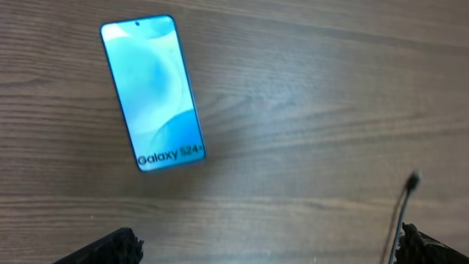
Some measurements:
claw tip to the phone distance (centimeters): 24.9
